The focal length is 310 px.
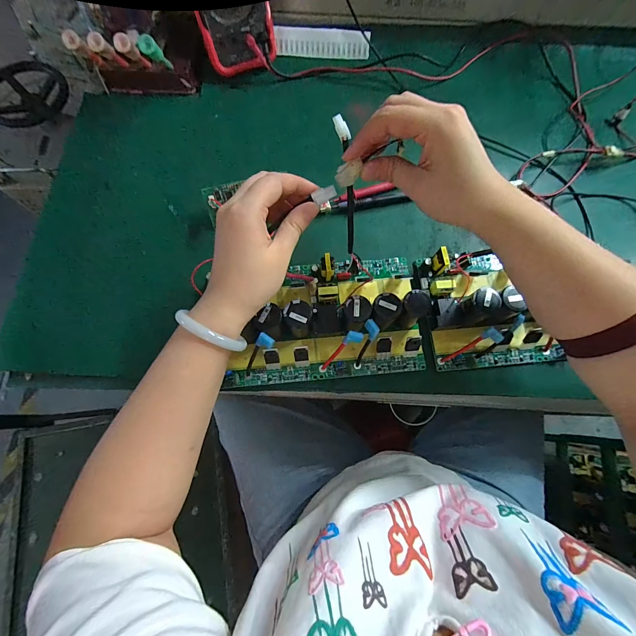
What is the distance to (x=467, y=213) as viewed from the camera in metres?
0.24

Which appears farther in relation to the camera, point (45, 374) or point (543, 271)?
point (45, 374)

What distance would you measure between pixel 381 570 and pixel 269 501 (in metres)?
0.32

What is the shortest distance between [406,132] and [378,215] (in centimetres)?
18.3

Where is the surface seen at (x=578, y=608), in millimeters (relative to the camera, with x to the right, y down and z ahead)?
(150, 168, 182)

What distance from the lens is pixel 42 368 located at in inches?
14.33

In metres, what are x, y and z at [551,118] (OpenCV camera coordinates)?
(0.339, -0.288, 0.456)

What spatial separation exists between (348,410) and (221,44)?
59.2 centimetres

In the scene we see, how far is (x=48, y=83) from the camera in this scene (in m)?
0.64

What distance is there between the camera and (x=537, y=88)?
0.47 m

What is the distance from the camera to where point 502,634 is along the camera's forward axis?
185 millimetres

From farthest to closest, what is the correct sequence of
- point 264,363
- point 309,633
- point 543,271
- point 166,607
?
point 264,363
point 543,271
point 166,607
point 309,633

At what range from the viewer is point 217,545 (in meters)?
0.80

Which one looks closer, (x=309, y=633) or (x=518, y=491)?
(x=309, y=633)

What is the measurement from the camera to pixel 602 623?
6.78 inches

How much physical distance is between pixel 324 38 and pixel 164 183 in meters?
0.33

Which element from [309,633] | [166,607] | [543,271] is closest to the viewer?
[309,633]

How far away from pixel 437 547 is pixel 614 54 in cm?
72.7

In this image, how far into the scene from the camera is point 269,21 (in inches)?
16.91

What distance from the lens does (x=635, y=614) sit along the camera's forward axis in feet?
0.60

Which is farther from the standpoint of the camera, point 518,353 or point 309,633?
point 518,353

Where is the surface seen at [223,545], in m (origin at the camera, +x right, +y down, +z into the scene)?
(-0.237, 0.569, 0.787)

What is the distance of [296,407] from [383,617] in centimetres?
37.9
